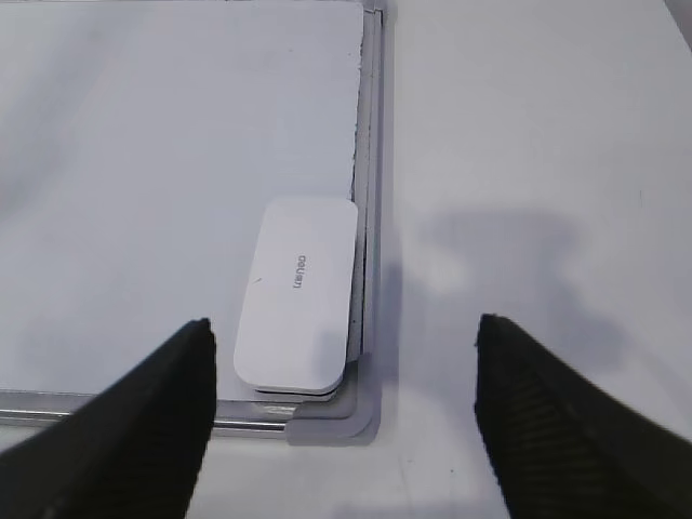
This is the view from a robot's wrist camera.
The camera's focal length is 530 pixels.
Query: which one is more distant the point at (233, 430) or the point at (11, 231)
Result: Probably the point at (11, 231).
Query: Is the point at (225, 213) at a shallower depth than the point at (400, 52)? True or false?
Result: True
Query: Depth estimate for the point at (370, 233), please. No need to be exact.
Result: Roughly 15 inches from the viewpoint.
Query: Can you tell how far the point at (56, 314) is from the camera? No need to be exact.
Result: The point at (56, 314) sits about 14 inches away.
